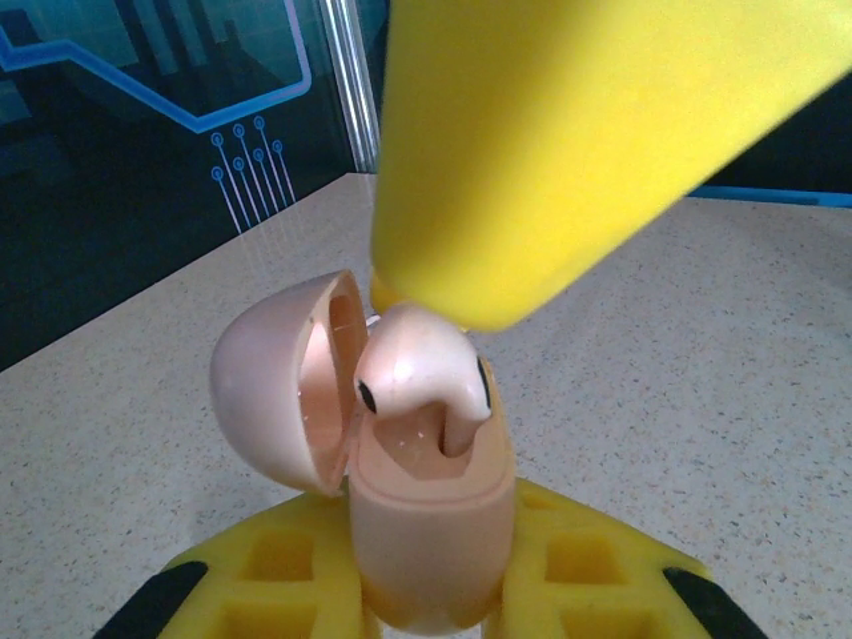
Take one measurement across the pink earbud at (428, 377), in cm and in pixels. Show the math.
True size ≈ 1.8 cm
Edges: (367, 344), (491, 411)
Size in the image = √((491 - 367)² + (411 - 344)²) = 141 px
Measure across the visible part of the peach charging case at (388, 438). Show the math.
True size ≈ 4.4 cm
Edges: (267, 297), (503, 572)
Size in the image = √((503 - 267)² + (572 - 297)²) = 362 px
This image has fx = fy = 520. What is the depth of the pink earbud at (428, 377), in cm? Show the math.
Depth = focal length · true size / size in the image = 520 · 1.8 / 141 = 6.6 cm
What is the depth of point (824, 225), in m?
0.51
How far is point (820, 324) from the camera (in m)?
0.39
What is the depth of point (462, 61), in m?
0.04
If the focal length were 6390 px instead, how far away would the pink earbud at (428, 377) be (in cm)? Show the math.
Depth = focal length · true size / size in the image = 6390 · 1.8 / 141 = 81.6 cm
